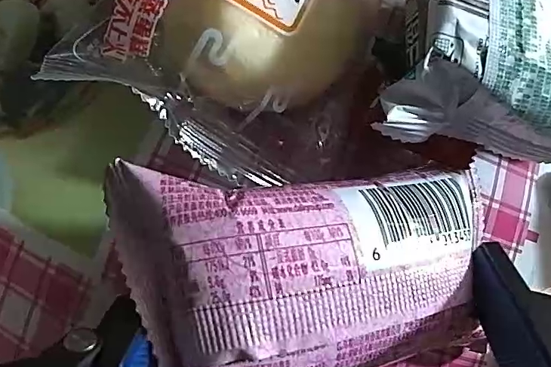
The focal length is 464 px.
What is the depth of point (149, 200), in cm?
8.7
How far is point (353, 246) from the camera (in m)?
0.096
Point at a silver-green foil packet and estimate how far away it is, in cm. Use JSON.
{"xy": [501, 34], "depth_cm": 10.5}
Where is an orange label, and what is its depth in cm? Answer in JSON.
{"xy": [260, 12], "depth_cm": 10.9}
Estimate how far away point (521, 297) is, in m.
0.087
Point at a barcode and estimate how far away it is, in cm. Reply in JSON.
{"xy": [416, 215], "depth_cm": 10.6}
